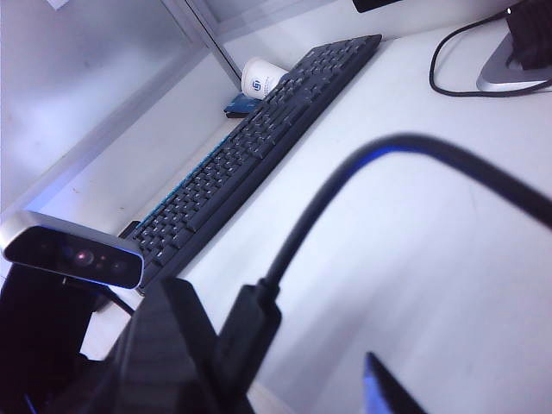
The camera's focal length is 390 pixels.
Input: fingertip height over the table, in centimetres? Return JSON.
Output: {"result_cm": 14.3}
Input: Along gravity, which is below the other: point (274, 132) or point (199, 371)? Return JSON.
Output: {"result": "point (274, 132)"}
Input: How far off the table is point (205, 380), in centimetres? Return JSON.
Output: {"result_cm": 13.9}
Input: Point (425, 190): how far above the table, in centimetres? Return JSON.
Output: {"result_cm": 0.0}
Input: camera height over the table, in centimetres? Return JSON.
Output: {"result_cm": 21.3}
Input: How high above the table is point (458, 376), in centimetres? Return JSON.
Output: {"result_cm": 0.0}
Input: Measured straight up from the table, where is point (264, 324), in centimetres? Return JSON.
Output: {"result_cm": 13.8}
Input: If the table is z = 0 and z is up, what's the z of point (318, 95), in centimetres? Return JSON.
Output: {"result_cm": 1.7}
